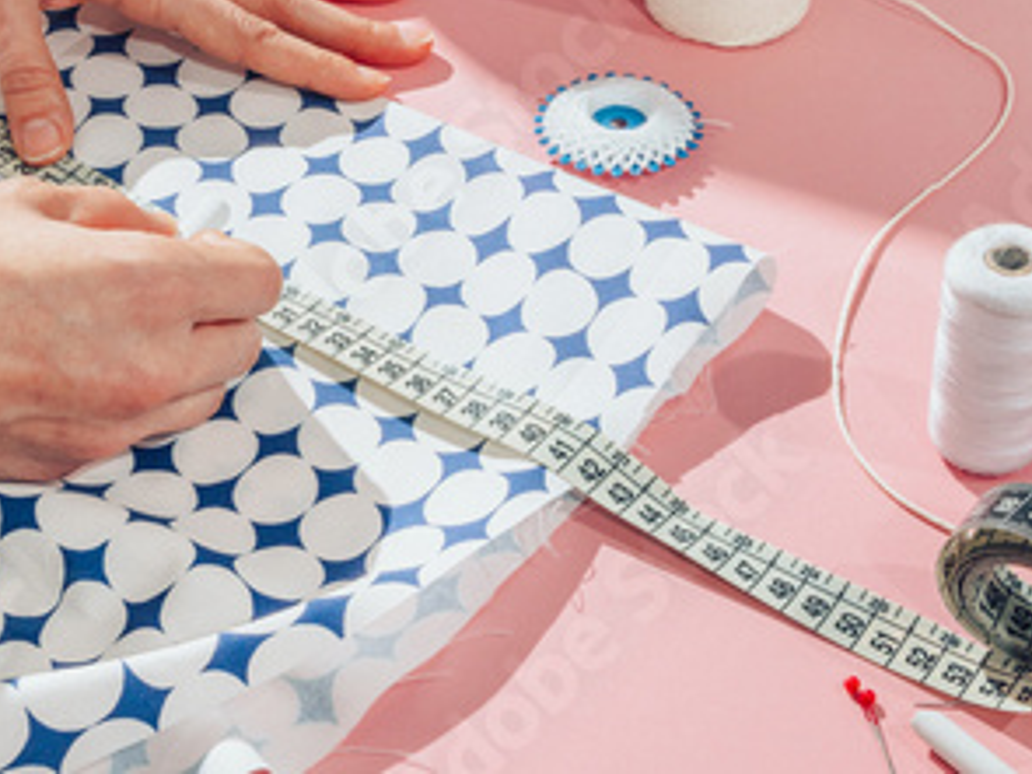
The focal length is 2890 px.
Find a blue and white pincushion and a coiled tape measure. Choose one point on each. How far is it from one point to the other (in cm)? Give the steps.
Blue and white pincushion: pixel (617, 124), depth ~ 100.8 cm
Coiled tape measure: pixel (575, 450), depth ~ 89.4 cm
Gap across the image ~ 10.5 cm
Depth gap = 100.8 - 89.4 = 11.4 cm
Total distance = sqrt(gap across the image**2 + depth gap**2) = sqrt(10.5**2 + 11.4**2) = 15.5 cm
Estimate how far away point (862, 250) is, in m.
0.956
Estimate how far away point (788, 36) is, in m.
1.040
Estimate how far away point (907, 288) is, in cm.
94.3
